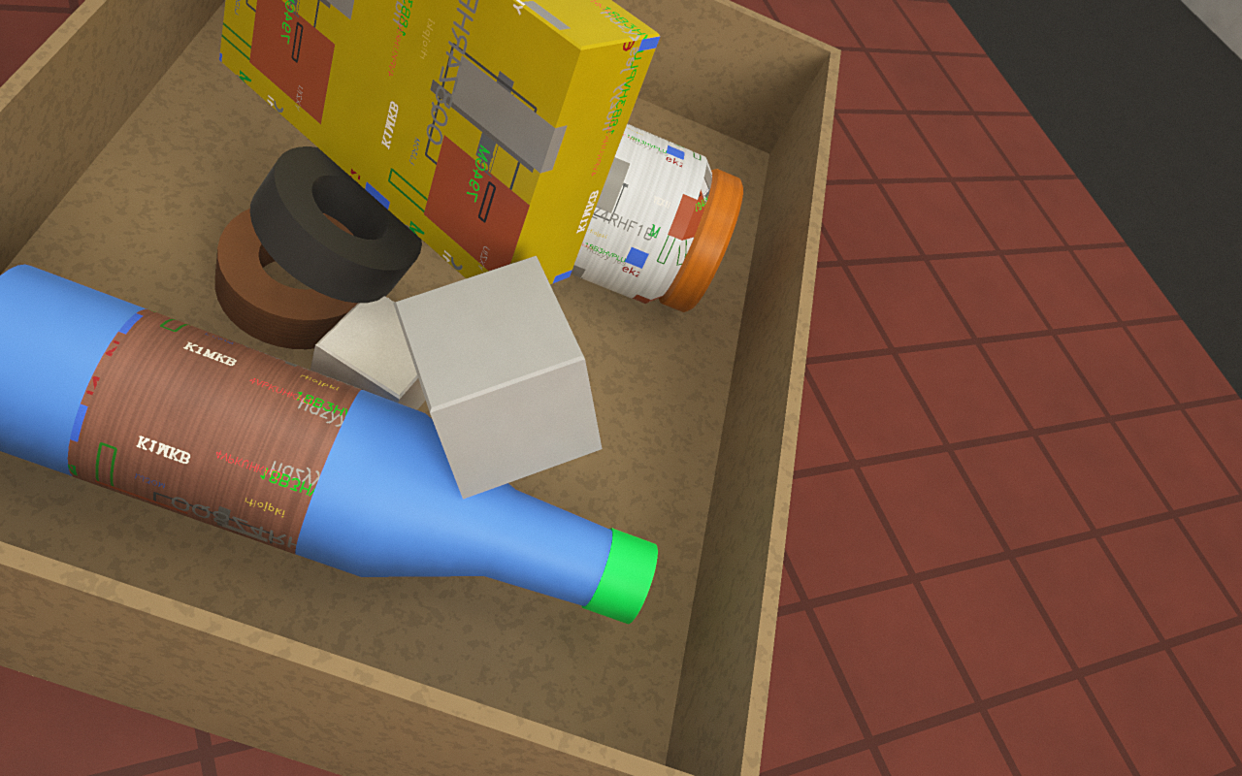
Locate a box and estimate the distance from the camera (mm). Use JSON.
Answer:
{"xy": [456, 110], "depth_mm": 367}

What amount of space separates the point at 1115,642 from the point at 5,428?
0.456m

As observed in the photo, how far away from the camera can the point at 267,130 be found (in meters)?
0.502

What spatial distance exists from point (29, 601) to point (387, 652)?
0.119 m

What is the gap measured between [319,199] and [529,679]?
19.8cm

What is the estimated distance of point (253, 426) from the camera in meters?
0.347

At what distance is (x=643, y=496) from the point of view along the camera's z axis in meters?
0.455

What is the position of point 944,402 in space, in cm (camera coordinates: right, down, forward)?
(16.3, 0.7, 55.5)

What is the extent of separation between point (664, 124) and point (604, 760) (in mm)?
387

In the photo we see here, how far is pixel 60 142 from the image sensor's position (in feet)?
1.380

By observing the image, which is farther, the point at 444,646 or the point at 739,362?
the point at 739,362

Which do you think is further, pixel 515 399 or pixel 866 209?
pixel 866 209

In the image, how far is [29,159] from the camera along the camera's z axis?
0.401 m

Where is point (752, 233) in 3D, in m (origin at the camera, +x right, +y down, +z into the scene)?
(0.069, -0.081, 0.576)

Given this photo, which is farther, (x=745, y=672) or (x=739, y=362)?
(x=739, y=362)

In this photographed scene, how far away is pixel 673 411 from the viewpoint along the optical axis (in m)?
0.487

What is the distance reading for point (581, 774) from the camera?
1.034 feet

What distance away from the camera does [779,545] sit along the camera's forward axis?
0.372 m
